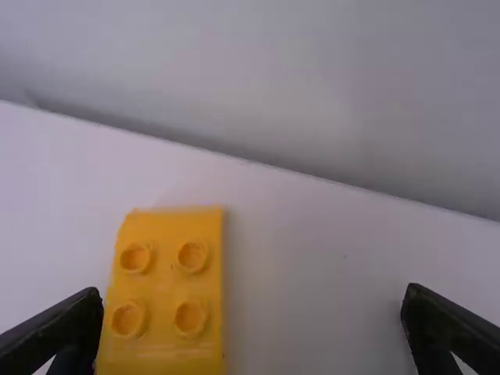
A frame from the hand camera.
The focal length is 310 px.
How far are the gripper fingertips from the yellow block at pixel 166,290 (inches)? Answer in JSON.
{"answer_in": 1.1}
